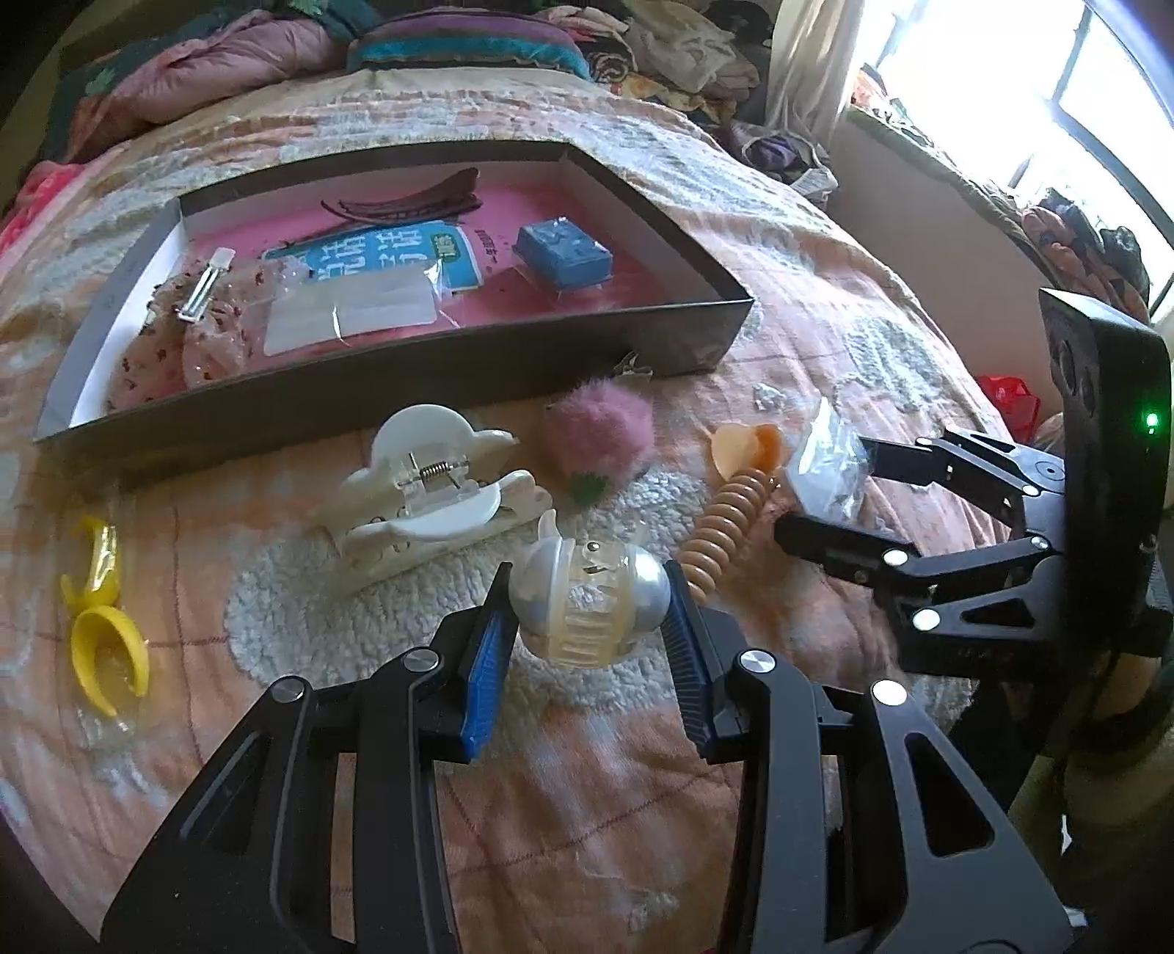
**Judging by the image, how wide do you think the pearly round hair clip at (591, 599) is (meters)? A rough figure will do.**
~0.04 m

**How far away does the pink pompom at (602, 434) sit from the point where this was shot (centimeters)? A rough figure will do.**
~14 cm

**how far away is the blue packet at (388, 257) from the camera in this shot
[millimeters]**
~201 mm

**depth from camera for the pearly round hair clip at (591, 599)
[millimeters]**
~95 mm

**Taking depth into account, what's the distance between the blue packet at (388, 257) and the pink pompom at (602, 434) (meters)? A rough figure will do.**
~0.16 m

